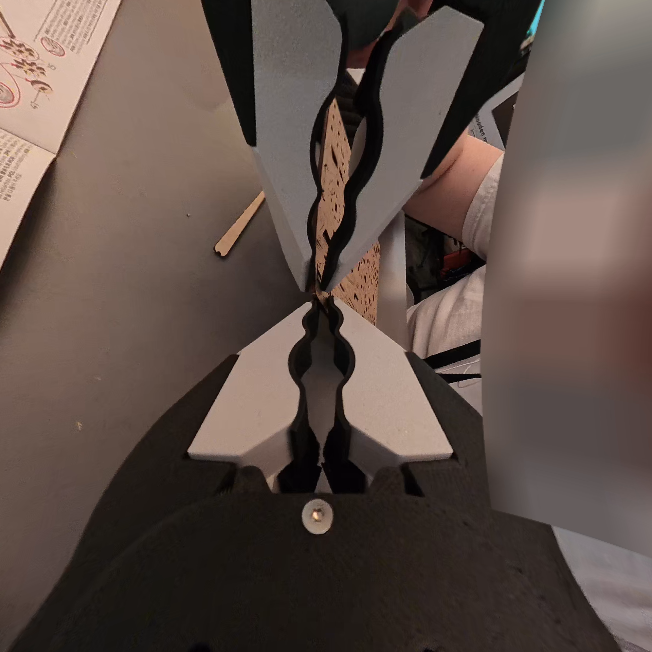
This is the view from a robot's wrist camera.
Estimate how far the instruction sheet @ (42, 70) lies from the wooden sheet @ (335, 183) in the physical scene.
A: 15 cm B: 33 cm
A: 15 cm
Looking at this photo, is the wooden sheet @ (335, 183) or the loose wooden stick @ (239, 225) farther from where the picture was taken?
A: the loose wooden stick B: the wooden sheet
A: the loose wooden stick
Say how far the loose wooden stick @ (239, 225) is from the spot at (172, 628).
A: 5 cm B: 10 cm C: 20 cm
C: 20 cm
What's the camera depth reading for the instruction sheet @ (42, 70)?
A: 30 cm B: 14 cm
B: 14 cm
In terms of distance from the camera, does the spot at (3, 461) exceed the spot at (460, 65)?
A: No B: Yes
B: Yes
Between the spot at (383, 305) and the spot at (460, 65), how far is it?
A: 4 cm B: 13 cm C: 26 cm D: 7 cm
C: 26 cm
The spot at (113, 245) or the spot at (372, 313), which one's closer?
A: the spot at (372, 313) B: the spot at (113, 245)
B: the spot at (113, 245)
